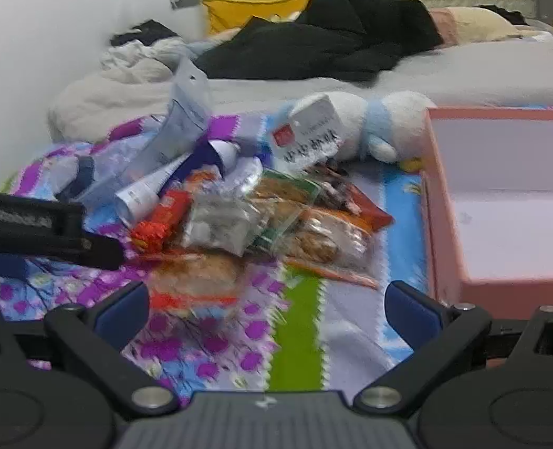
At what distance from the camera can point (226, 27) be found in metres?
1.686

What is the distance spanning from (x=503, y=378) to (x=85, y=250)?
0.185 meters

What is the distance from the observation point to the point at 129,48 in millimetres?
1657

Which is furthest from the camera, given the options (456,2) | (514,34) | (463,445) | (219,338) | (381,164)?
(456,2)

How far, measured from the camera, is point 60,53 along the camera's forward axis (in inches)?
54.91

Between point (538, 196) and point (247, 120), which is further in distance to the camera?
point (247, 120)

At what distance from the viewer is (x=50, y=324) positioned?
7.6 centimetres

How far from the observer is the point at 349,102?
20.66 inches

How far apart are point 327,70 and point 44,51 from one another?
123.8 cm

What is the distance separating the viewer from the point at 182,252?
435 mm

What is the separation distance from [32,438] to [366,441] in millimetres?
48

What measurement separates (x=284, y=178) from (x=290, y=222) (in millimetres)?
81

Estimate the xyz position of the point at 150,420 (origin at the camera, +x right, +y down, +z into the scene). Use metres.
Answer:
(-0.019, 0.031, 0.052)

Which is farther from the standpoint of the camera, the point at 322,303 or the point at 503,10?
the point at 503,10

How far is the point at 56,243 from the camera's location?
0.149m

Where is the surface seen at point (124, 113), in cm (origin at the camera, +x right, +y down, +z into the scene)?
(-34.3, -24.6, 80.8)

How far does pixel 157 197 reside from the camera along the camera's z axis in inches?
20.19

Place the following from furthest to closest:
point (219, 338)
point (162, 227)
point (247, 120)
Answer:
point (247, 120)
point (162, 227)
point (219, 338)

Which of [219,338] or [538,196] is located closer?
[219,338]

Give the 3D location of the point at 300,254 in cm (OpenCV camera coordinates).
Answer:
(2.3, 2.9, 37.7)

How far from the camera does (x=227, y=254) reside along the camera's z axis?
1.397 feet

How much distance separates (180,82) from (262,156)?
0.175m

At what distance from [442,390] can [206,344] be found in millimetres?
291
